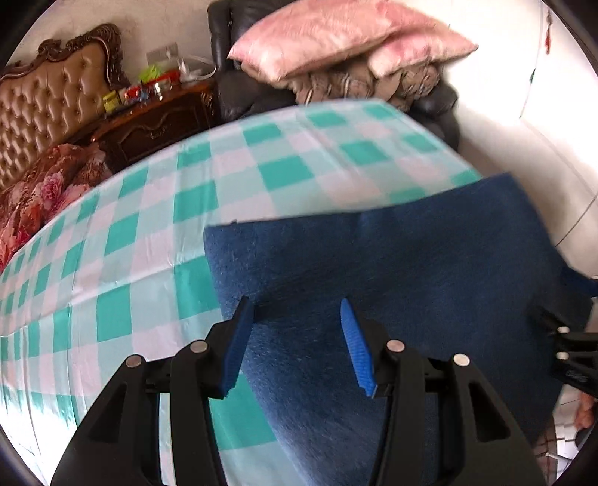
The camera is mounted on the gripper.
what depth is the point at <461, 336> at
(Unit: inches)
4.5 inches
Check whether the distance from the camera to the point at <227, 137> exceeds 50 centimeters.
no
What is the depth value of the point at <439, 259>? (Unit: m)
0.143 meters
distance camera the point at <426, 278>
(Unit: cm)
13.8 centimeters
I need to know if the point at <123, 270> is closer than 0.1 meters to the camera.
no
